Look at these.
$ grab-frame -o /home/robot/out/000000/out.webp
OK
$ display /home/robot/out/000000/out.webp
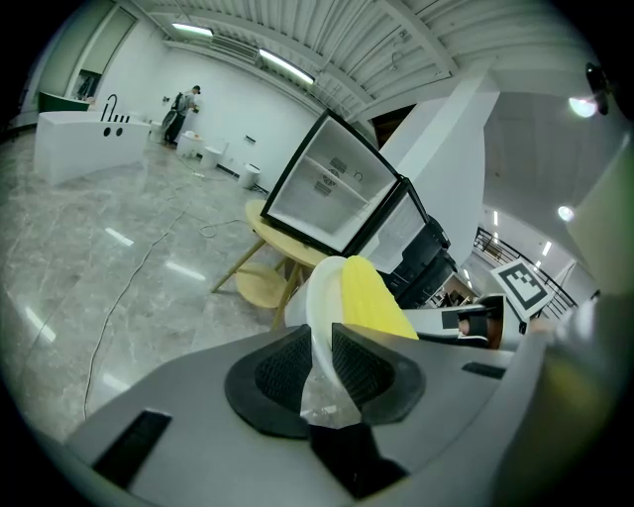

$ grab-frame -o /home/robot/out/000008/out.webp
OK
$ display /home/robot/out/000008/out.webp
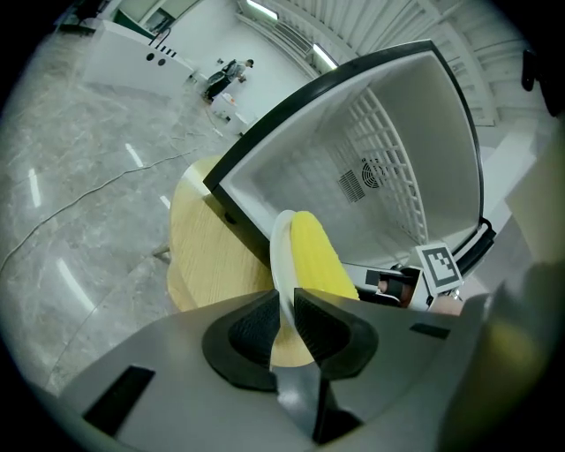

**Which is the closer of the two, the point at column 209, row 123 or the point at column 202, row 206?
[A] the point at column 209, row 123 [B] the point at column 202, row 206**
B

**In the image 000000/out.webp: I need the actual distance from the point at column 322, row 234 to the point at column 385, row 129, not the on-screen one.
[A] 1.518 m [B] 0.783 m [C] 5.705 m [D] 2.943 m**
D

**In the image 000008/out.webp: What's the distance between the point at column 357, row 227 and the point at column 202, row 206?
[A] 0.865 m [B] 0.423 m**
B

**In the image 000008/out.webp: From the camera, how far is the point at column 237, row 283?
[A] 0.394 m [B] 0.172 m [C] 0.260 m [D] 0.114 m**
B

